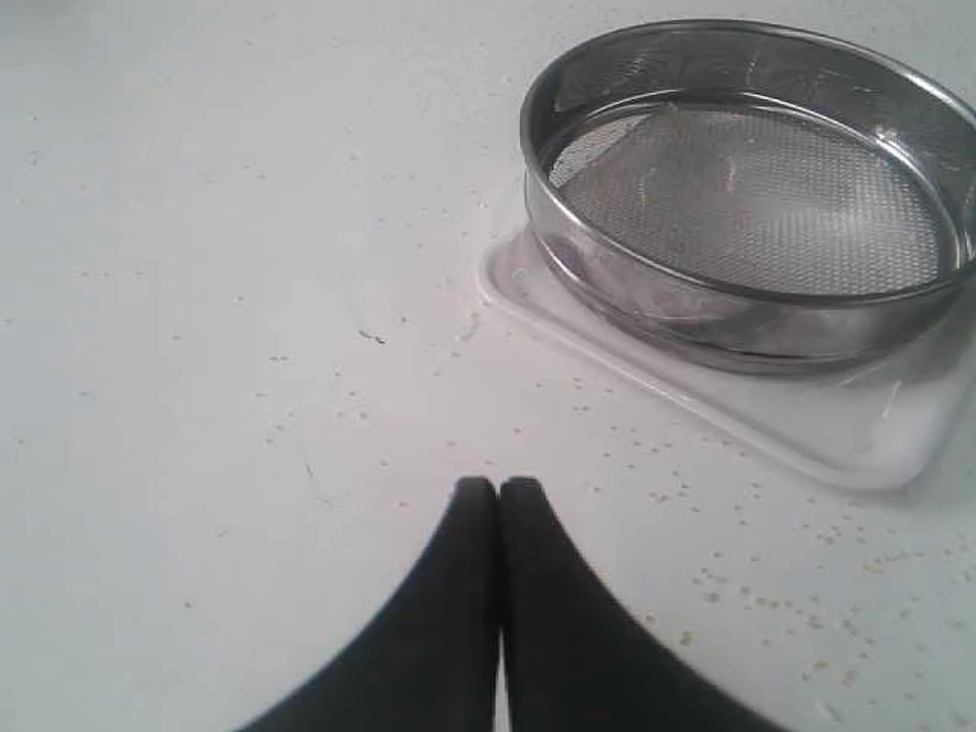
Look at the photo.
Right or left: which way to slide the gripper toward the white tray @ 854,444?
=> Should be right.
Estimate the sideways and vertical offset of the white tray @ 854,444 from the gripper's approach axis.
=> It's 133 mm to the right and 63 mm down in the gripper's frame.
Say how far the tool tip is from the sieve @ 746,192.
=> About 301 mm from the sieve @ 746,192.
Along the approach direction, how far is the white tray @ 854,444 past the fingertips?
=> Approximately 143 mm.
